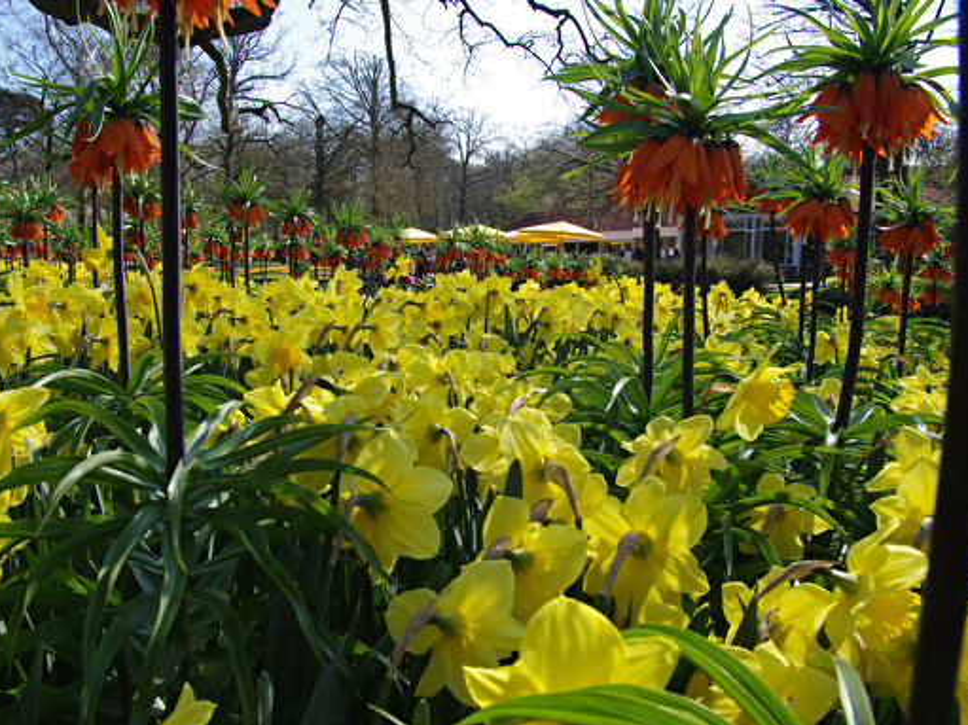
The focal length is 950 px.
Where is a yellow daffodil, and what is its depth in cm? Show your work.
Pixel: (878, 610)
Endpoints: (878, 689), (879, 527)
Apparent span = √((879 - 878)² + (689 - 527)²) = 162 px
Real span ≈ 9.0 cm
Depth = focal length × real span / apparent span = 950 × 9.0 / 162 = 52.8 cm
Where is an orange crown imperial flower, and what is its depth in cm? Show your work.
Pixel: (872, 114)
Endpoints: (800, 120), (936, 108)
Apparent span = √((936 - 800)² + (120 - 108)²) = 137 px
Real span ≈ 14.7 cm
Depth = focal length × real span / apparent span = 950 × 14.7 / 137 = 101.9 cm
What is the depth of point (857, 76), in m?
1.034
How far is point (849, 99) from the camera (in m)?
1.031
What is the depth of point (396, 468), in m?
0.592
